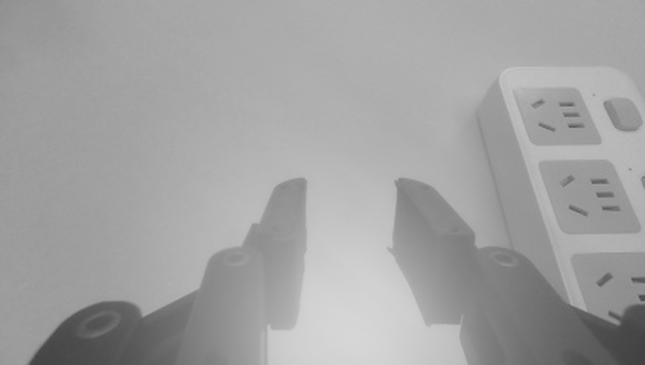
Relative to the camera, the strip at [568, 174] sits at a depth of 14.4 cm.
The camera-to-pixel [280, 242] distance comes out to 7.2 cm.
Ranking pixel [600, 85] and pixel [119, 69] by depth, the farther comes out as pixel [119, 69].
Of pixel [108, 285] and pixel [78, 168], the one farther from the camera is pixel [78, 168].
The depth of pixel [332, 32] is 21.7 cm.
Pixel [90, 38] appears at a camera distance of 21.3 cm.
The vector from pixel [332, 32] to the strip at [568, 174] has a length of 15.7 cm.
